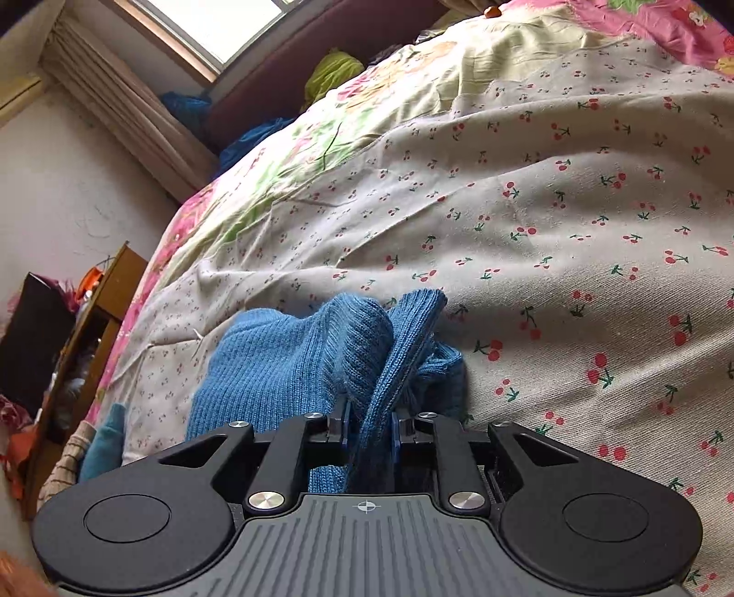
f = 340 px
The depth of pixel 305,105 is 1.65 metres.
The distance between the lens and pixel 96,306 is 1.18 metres.
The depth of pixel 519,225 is 0.21 metres.
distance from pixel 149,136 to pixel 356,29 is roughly 1.50 metres
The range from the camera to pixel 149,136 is 1.73 metres.
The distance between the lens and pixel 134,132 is 1.70 metres.
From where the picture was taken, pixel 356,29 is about 1.36 metres away.
